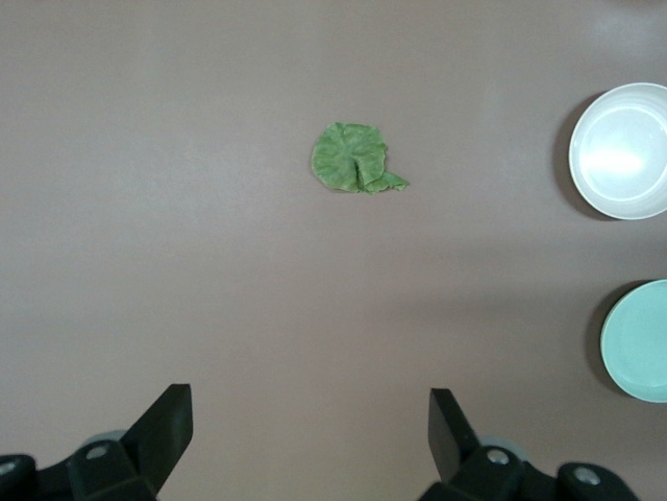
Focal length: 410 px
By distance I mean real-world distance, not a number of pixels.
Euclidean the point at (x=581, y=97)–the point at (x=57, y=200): 32.6 inches.
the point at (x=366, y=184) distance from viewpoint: 24.5 inches.
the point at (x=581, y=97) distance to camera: 24.1 inches.
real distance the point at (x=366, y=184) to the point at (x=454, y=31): 10.4 inches.
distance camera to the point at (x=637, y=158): 24.2 inches.
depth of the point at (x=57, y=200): 24.9 inches.
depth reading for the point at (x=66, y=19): 23.8 inches.
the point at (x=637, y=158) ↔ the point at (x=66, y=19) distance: 35.1 inches.
